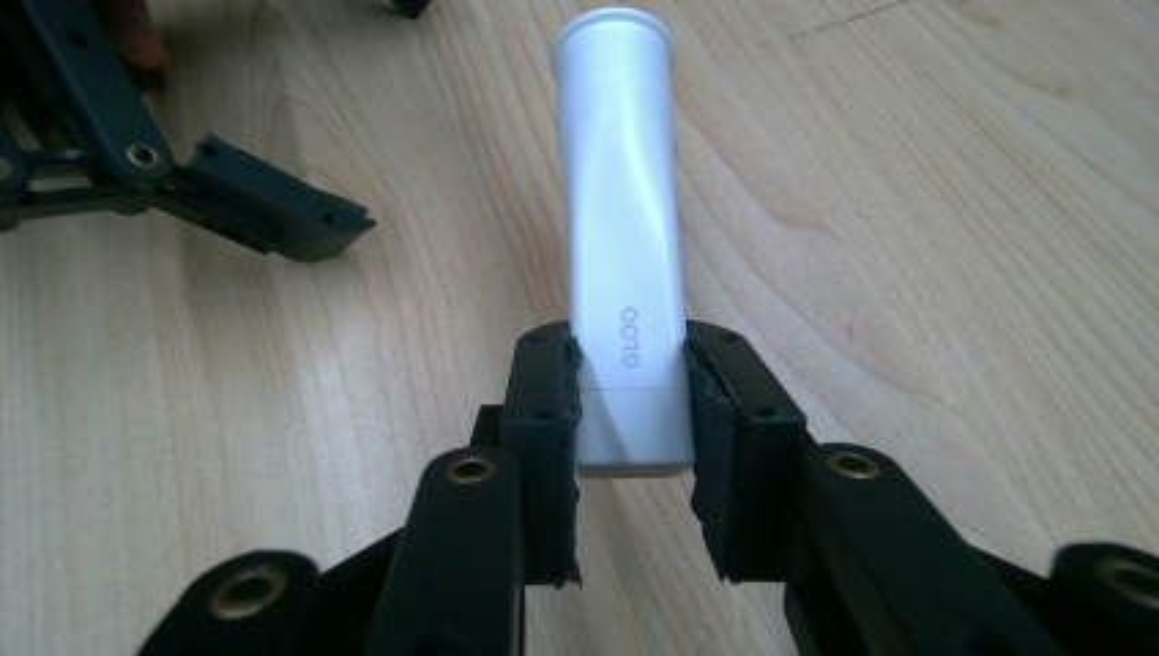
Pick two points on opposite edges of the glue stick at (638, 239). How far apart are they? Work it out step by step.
Actual size ~ 1.8 cm
Endpoints: (570, 243), (679, 237)
Size in the image = sqrt((679 - 570)**2 + (243 - 237)**2) = 109 px
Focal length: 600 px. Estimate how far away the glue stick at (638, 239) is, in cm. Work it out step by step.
Distance from the camera = focal length * actual size / size in the image = 600 * 1.8 / 109 = 9.9 cm
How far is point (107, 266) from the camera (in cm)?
15.8
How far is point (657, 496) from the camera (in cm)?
13.4
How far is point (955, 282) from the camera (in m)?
0.156
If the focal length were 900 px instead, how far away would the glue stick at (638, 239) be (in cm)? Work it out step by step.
Distance from the camera = focal length * actual size / size in the image = 900 * 1.8 / 109 = 14.9 cm
